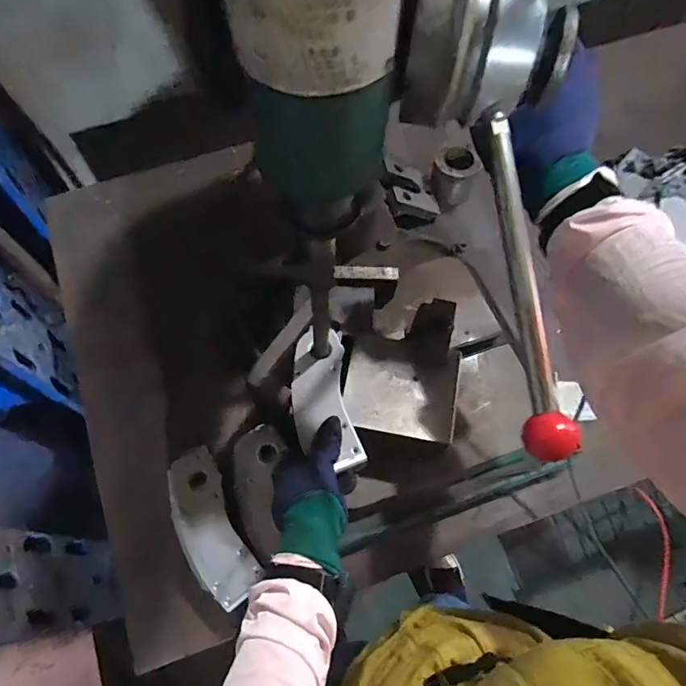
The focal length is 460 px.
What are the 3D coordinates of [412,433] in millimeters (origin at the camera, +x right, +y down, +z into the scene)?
(75, 104, 500)

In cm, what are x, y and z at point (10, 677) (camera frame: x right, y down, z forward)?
(-57.7, 58.1, 68.8)

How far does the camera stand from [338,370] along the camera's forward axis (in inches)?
20.88

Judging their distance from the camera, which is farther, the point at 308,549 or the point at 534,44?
the point at 308,549

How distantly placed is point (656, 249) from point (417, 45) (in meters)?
0.210

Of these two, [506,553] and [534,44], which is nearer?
[534,44]

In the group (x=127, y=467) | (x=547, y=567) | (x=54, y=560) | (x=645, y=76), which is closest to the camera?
(x=127, y=467)

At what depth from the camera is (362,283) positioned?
635 millimetres

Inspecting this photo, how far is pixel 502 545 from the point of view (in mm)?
1228

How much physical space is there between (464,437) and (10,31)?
122.3 centimetres

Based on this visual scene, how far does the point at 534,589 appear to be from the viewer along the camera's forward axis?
1195 millimetres

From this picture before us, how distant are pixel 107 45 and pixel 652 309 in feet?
4.082

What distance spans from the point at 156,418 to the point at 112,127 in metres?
0.933

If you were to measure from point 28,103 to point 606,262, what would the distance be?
1.307m

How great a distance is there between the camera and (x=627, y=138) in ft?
2.890

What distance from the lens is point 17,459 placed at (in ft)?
2.704

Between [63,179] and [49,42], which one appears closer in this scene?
[49,42]

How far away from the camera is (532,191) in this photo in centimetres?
40.4

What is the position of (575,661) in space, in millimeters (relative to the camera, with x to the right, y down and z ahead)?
(118, 164, 219)

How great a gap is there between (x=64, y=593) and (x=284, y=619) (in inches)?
21.60

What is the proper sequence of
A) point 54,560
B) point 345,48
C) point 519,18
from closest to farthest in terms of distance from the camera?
point 345,48
point 519,18
point 54,560

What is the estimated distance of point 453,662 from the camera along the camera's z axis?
327mm

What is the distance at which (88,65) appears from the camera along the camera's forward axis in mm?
1123
